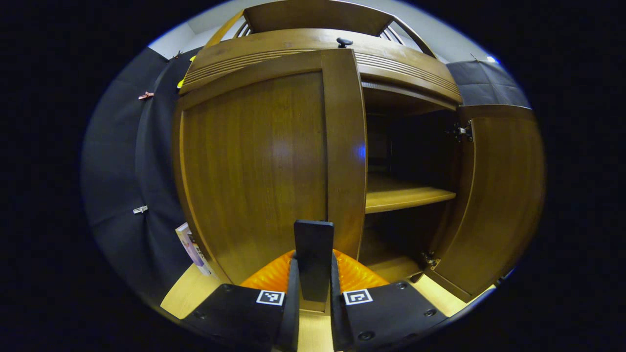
Estimate depth: the spot at pixel [264, 261].

About 5.8 inches

Would you say the spot at pixel [256, 64] or the spot at pixel [193, 138] is farther from the camera?

The spot at pixel [193, 138]

For the log: distance between the spot at pixel [200, 151] and the spot at pixel [256, 64]?

About 4.2 inches

Tell me the distance between the spot at pixel [181, 148] and the spot at pixel [193, 138].

About 0.8 inches

